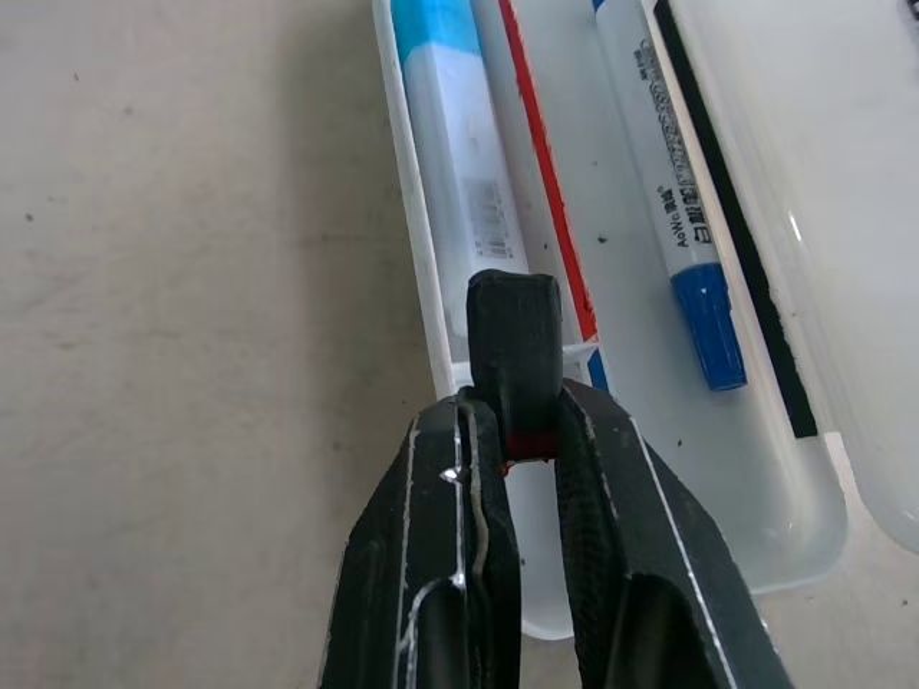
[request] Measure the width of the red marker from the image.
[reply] 0.6 inches
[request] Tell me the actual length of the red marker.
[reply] 1.2 inches
